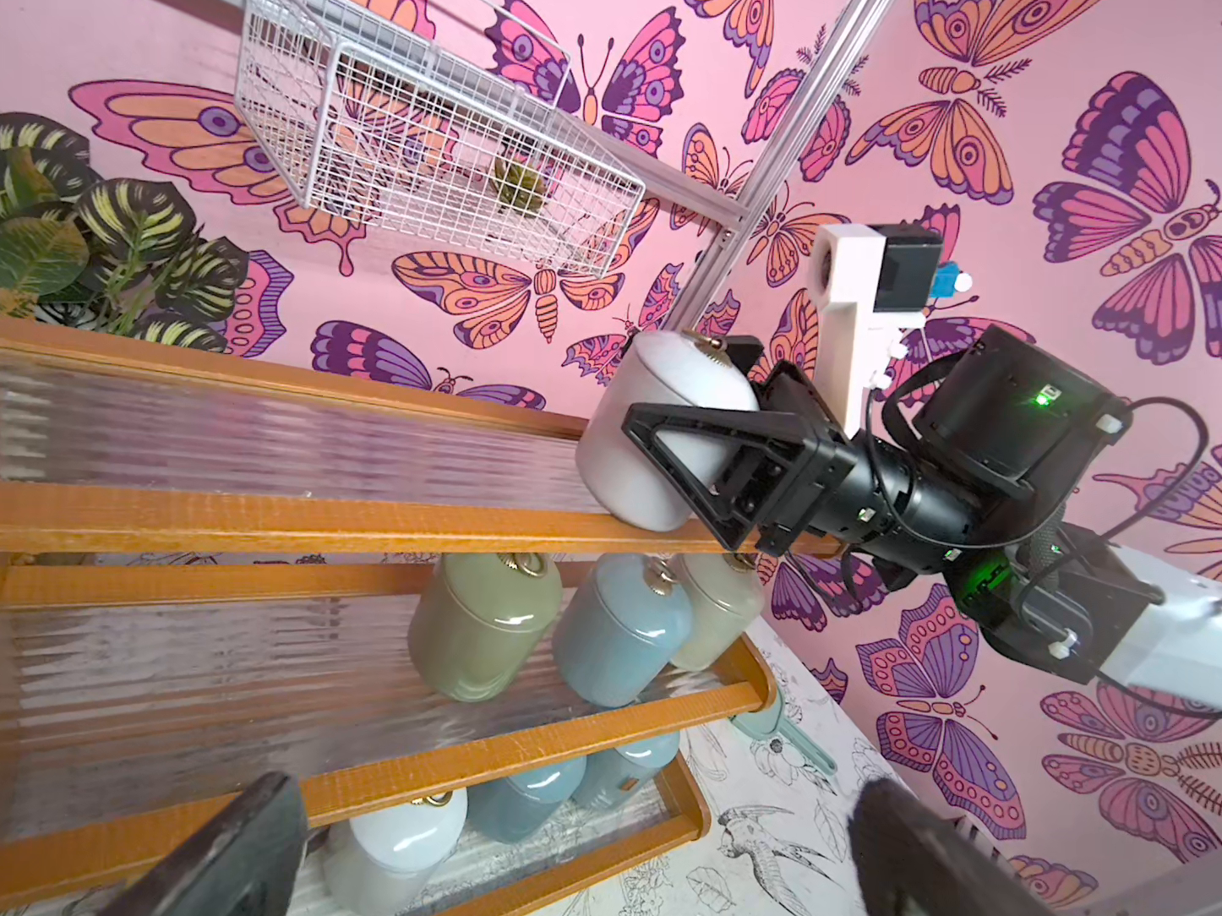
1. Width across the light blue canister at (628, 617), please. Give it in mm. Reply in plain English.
The light blue canister at (628, 617) has a width of 101 mm.
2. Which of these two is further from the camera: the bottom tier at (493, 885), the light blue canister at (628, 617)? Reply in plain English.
Out of the bottom tier at (493, 885) and the light blue canister at (628, 617), the one further from the camera is the bottom tier.
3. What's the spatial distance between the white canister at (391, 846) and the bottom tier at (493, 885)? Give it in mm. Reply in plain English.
The straight-line distance between the white canister at (391, 846) and the bottom tier at (493, 885) is 136 mm.
